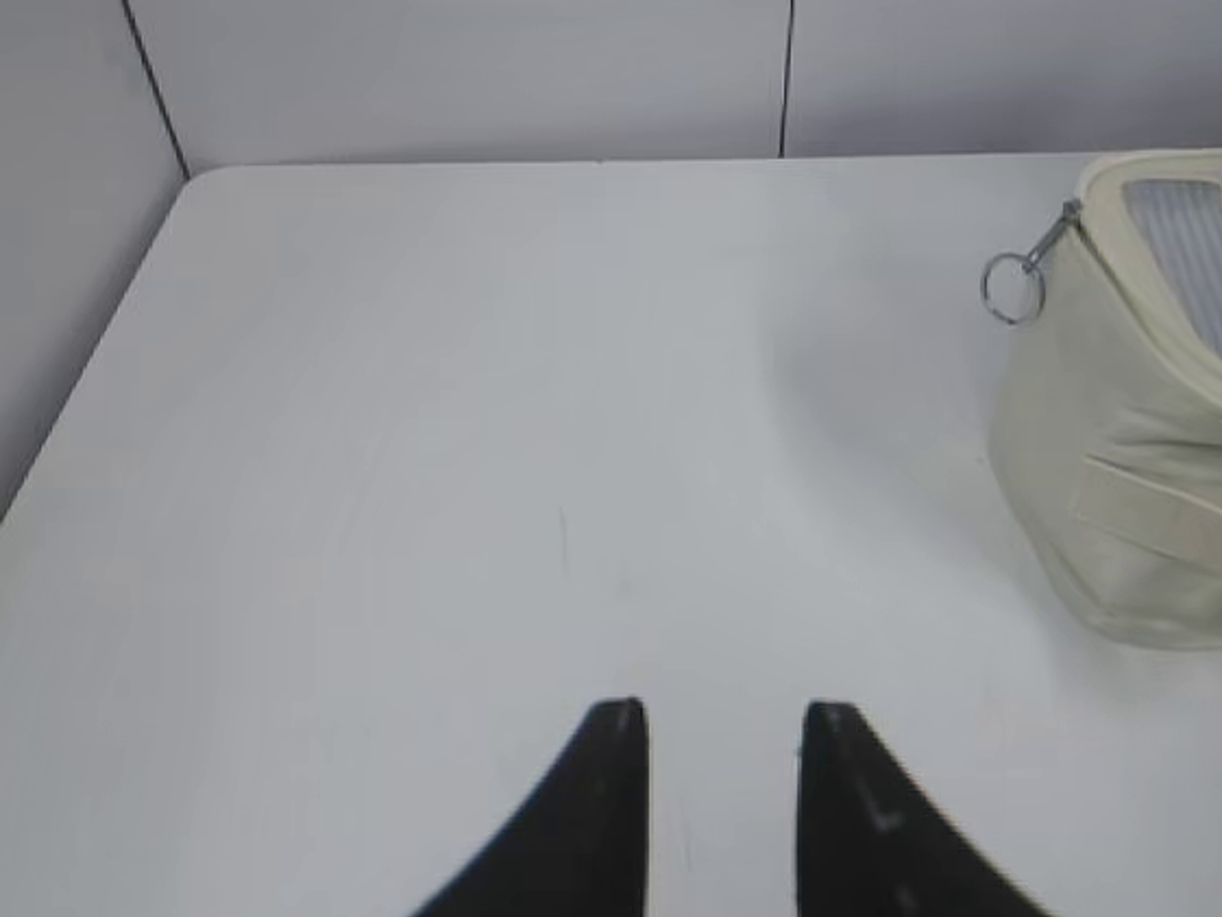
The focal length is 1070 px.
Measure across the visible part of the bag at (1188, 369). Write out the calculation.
Physical size ~ 19.5 cm
Opposite edges: (1188, 153), (1188, 645)
Size in the image = 645 - 153 = 492 px
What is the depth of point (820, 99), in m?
0.712
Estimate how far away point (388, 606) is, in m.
0.439
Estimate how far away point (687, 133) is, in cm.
72.0
